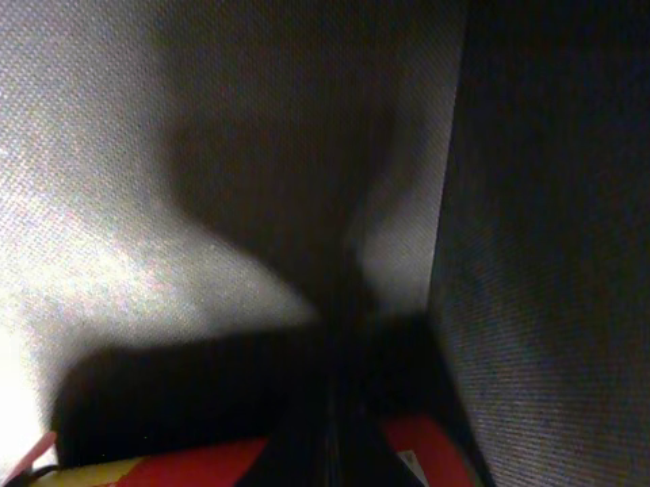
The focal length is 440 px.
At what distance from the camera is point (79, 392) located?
0.346ft

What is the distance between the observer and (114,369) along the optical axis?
4.12 inches

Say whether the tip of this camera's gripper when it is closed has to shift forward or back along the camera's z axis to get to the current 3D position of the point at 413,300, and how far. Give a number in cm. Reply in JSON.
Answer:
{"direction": "forward", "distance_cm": 1.9}

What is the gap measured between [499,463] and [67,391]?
9.9 cm

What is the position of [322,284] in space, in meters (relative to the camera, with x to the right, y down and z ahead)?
(-0.001, 0.010, 0.107)

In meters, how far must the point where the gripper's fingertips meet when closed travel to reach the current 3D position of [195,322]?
0.034

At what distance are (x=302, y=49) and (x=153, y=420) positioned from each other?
3.79 inches

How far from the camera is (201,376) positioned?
0.110 m

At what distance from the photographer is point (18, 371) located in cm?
10.0

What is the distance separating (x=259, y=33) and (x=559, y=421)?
8.7 centimetres

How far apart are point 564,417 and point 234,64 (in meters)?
0.086

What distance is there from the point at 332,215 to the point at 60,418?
8.4cm

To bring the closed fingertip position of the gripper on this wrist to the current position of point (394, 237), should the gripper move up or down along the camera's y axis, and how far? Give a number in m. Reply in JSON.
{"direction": "up", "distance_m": 0.036}

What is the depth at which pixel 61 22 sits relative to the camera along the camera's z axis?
0.252 ft

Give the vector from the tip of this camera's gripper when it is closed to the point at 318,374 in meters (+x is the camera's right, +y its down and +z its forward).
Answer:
(0.000, 0.000, 0.022)

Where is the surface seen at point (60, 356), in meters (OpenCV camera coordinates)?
(-0.061, 0.026, 0.101)

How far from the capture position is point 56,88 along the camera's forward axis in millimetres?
80

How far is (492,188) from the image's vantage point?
86mm

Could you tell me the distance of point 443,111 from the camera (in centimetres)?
9.6

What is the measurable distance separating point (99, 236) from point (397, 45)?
73 millimetres

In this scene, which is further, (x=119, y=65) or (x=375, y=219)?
(x=375, y=219)

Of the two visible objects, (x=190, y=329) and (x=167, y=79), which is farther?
(x=190, y=329)

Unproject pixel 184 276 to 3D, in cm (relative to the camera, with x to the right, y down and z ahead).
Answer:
(-3.2, 0.7, 9.9)

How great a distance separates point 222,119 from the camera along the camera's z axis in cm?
8.8
